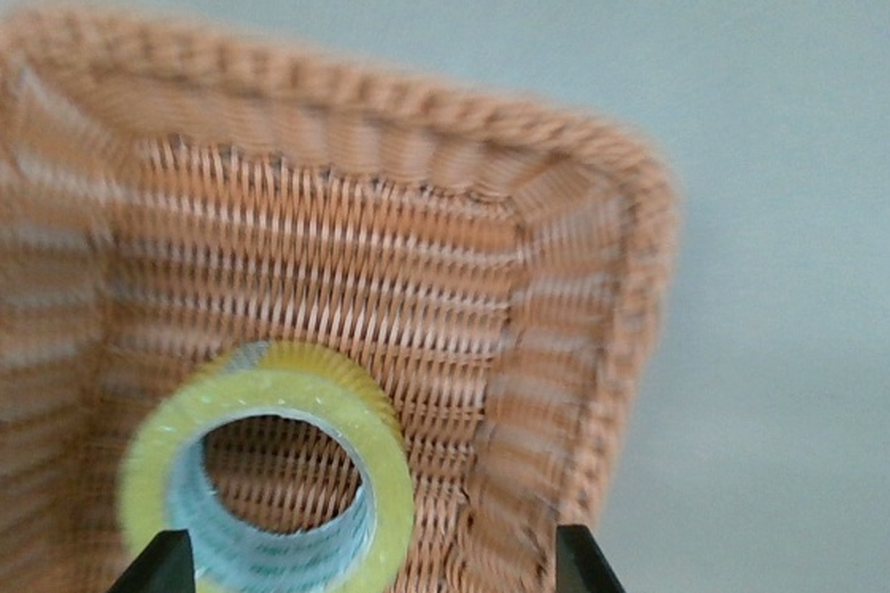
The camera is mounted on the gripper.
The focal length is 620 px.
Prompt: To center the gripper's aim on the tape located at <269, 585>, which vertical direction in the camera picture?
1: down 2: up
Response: 1

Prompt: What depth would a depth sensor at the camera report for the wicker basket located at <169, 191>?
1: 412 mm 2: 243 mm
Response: 2

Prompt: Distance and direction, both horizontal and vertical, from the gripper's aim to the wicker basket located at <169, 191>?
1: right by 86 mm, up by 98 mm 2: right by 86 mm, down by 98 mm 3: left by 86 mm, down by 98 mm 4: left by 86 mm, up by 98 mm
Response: 4

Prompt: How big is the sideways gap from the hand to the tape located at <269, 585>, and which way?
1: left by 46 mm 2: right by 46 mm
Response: 1

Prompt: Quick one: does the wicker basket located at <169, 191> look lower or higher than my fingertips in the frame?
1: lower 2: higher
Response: 2

